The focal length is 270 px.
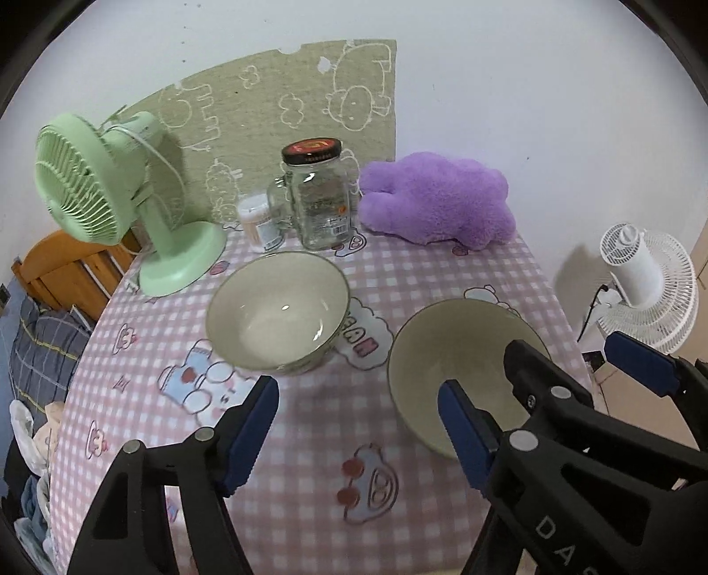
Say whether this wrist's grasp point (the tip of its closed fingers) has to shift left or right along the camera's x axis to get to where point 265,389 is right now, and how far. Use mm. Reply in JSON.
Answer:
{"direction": "left", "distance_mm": 35}

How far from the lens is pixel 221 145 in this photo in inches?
13.13

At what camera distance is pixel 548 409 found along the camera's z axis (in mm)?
61

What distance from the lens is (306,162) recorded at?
0.871 feet

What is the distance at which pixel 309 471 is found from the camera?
19.3cm

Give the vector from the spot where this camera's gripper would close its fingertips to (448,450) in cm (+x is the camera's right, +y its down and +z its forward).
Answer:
(5.4, 4.7, 0.7)

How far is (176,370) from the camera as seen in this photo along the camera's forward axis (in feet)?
0.836

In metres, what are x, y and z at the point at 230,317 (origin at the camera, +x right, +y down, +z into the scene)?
(-0.117, 0.008, 0.232)

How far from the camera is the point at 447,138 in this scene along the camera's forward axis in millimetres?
333

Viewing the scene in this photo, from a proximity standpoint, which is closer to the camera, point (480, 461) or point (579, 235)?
point (480, 461)

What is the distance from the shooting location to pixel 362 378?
0.809 feet

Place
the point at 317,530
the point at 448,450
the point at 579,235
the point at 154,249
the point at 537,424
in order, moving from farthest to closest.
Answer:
the point at 579,235, the point at 154,249, the point at 317,530, the point at 448,450, the point at 537,424

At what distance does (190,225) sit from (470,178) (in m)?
0.468

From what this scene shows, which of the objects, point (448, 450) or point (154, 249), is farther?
point (154, 249)

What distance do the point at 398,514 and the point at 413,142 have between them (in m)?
0.448

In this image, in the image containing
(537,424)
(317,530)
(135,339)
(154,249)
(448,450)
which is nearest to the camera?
(537,424)

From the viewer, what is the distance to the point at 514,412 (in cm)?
17.3

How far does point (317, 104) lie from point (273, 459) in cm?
42.7

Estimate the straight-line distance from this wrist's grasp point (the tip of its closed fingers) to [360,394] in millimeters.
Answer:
113

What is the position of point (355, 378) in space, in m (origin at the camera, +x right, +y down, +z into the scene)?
(-0.002, 0.064, 0.246)

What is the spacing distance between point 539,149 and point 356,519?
1.804 ft

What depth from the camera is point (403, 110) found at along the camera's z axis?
0.305 m

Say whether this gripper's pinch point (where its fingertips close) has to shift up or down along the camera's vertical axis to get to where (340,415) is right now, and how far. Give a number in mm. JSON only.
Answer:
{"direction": "down", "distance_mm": 58}

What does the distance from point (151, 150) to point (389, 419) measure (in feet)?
1.427

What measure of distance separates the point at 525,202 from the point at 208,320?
51.9 cm

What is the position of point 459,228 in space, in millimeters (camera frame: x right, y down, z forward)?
(138, -109, 336)

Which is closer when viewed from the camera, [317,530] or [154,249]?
[317,530]
